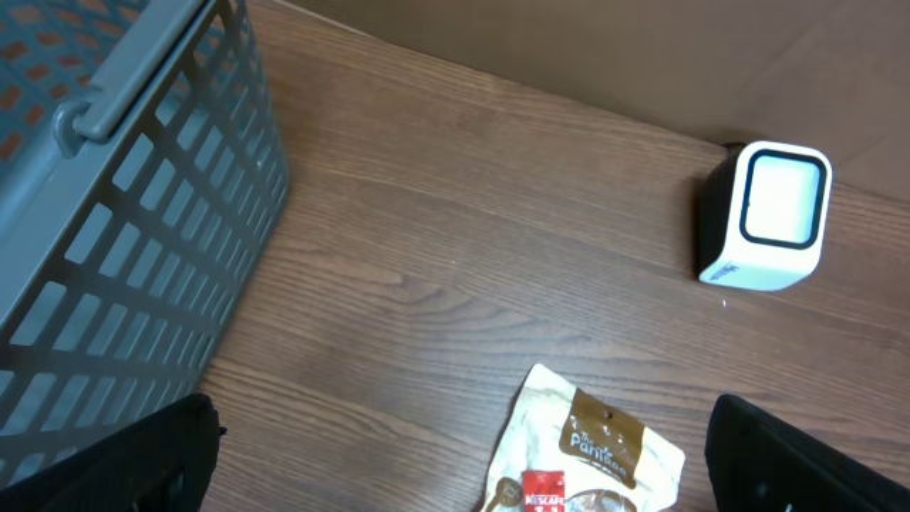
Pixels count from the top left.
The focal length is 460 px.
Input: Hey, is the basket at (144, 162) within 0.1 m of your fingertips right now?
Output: Nope
